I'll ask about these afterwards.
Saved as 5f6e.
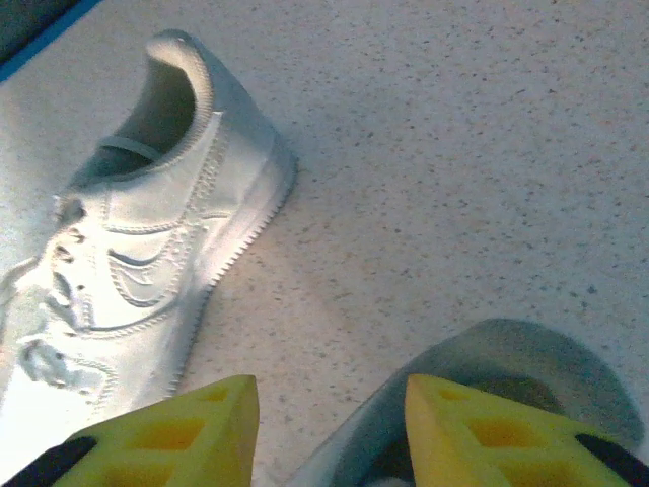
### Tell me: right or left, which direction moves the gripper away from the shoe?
right

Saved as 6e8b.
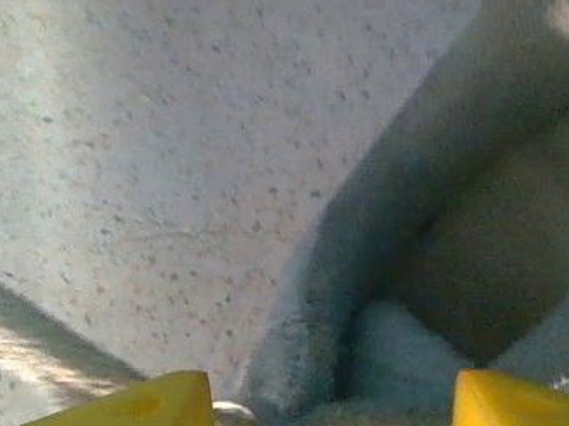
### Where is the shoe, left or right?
right

